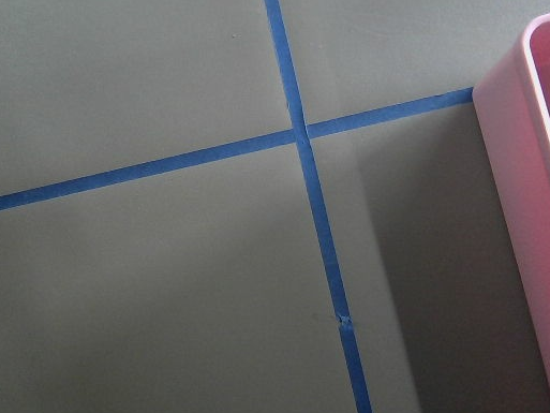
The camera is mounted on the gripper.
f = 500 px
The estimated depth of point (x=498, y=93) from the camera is 29.5 centimeters.
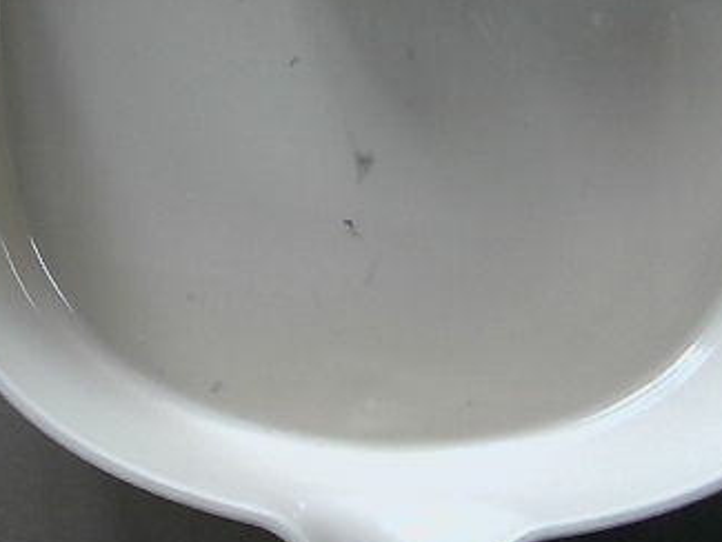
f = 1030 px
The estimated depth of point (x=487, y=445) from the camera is 26.4 centimeters.
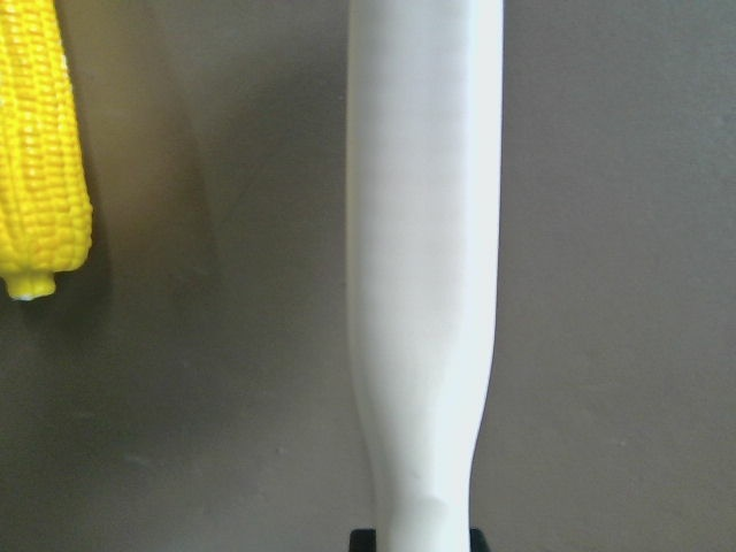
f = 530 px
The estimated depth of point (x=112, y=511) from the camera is 25.4 centimeters.
